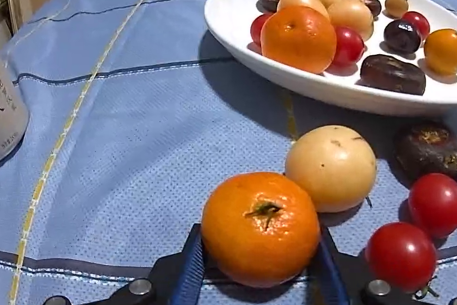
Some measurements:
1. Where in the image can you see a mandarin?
(259,227)
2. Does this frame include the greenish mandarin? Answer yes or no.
No.
